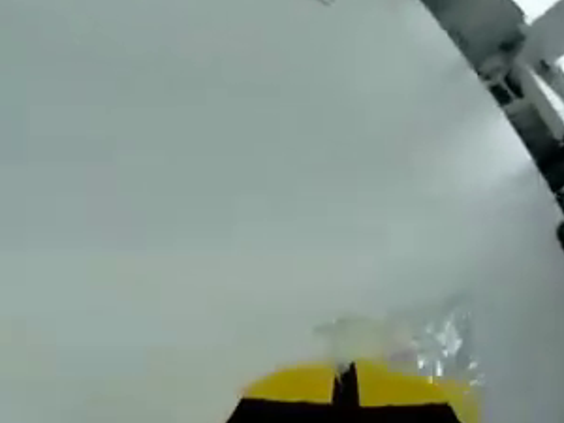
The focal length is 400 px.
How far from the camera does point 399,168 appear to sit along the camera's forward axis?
0.315 metres

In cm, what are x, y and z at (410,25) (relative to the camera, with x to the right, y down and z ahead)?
(21.2, -31.6, 59.8)

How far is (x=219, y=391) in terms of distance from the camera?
14.7cm

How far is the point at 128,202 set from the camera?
16.8cm

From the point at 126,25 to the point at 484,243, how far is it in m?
0.343

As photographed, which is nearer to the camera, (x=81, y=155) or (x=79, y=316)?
(x=79, y=316)

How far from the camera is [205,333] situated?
158 mm

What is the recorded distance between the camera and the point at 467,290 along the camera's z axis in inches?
11.04

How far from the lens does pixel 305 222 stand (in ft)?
0.733

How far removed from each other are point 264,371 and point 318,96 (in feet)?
0.698

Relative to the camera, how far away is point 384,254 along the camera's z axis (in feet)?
0.810

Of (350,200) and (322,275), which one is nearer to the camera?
(322,275)

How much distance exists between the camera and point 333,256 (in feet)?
0.728

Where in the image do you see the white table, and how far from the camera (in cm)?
(102, 155), 17.0 cm

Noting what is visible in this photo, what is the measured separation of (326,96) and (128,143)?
0.176 metres

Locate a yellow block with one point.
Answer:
[425,384]

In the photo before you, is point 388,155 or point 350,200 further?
point 388,155

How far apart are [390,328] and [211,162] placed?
0.439 feet

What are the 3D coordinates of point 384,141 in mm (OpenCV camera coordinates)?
(85, -58, 322)
